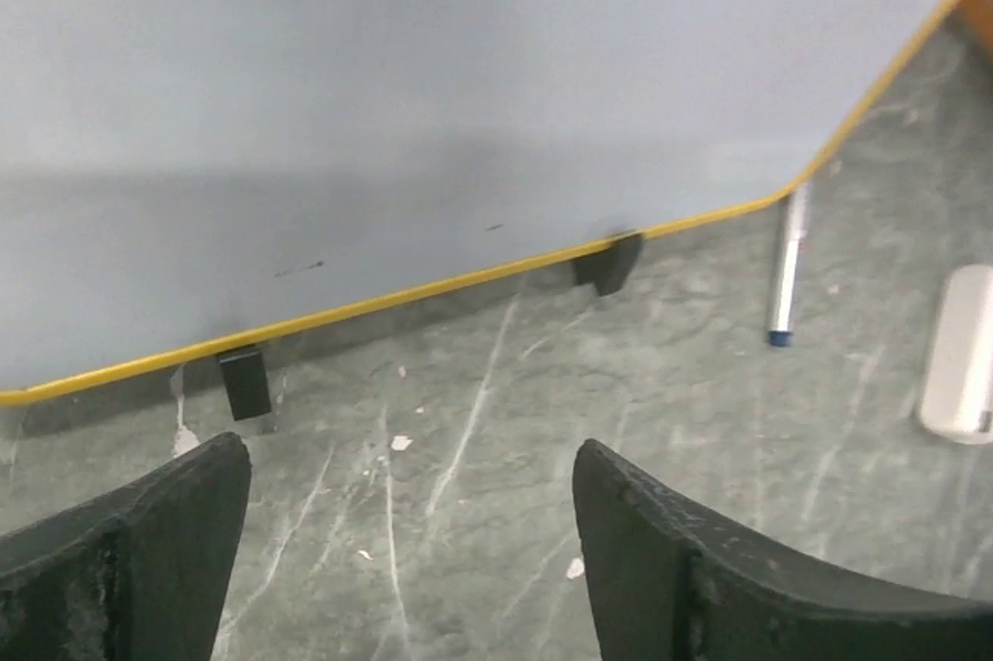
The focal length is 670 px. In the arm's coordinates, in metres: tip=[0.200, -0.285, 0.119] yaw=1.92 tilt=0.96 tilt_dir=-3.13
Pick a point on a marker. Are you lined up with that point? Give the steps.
Marker: at (784, 291)
Spot straight below the gripper: (293, 417)
Error right in the picture ~ 0.253 m
Error up in the picture ~ 0.061 m
Picture right, in the arm's axes = (cos(yaw), sin(yaw)) = (cos(1.92), sin(1.92)) = (-0.342, 0.940)
Picture up, in the arm's axes = (-sin(yaw), cos(yaw)) = (-0.940, -0.342)
Move = error right * picture right + error up * picture up = 0.253 * (-0.342, 0.940) + 0.061 * (-0.940, -0.342) = (-0.144, 0.217) m
Target = tip + move = (0.200, -0.285) + (-0.144, 0.217) = (0.056, -0.068) m
Length of the move = sqrt((-0.144)**2 + 0.217**2) = 0.260 m
Lined up (within 0.02 m)? 0.260 >= 0.02, so no
